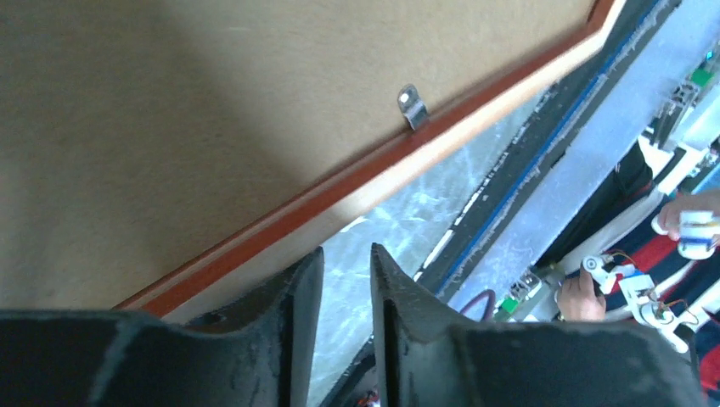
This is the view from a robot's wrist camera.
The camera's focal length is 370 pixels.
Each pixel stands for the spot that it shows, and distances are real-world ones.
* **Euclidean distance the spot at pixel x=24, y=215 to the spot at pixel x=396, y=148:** 102 millimetres
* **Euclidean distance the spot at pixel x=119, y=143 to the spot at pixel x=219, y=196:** 28 millimetres
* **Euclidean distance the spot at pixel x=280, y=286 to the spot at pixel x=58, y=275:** 50 millimetres
